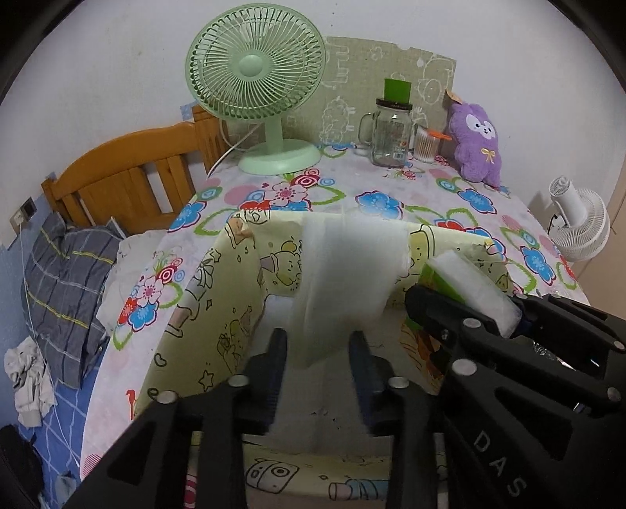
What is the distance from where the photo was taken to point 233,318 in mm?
158

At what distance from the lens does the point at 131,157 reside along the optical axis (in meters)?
0.494

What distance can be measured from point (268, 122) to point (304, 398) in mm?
462

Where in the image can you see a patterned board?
(430, 79)

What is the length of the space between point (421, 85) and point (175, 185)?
0.716 metres

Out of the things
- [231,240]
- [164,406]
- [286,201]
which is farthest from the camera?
[286,201]

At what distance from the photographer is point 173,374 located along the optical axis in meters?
0.096

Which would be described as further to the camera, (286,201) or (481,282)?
(286,201)

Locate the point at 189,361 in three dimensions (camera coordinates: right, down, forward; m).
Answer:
(-0.067, 0.046, 0.109)

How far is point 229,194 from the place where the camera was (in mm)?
379

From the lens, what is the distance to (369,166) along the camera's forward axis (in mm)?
444

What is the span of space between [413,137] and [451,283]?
0.551 meters

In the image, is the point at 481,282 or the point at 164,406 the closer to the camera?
the point at 164,406

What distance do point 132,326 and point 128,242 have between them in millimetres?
411

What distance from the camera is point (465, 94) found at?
39.3 cm

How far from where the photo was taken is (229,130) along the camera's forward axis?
0.513 m

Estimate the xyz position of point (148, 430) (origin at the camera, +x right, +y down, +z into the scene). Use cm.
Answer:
(-4.9, 4.6, 4.7)

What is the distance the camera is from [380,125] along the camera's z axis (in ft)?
1.270
